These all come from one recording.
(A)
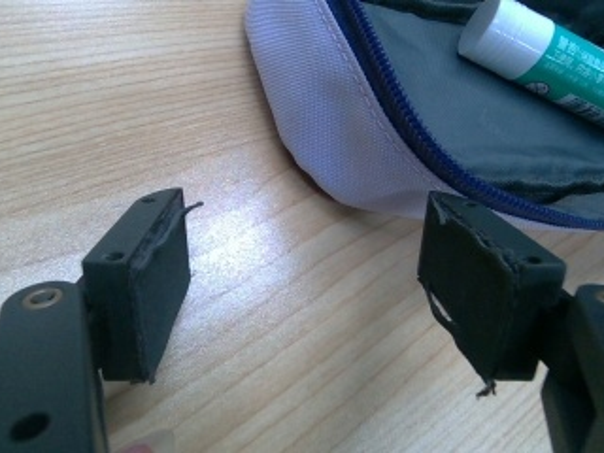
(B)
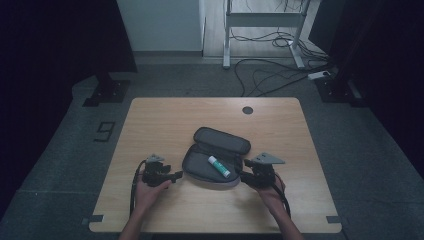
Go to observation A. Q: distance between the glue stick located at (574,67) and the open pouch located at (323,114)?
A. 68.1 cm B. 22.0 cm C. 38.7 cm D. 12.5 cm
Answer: D
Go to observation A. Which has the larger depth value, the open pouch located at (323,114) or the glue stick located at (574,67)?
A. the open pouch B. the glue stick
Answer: B
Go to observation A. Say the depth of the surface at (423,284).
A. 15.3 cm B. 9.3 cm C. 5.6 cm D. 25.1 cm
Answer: B
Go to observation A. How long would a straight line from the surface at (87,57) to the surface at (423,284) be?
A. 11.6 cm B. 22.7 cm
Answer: A
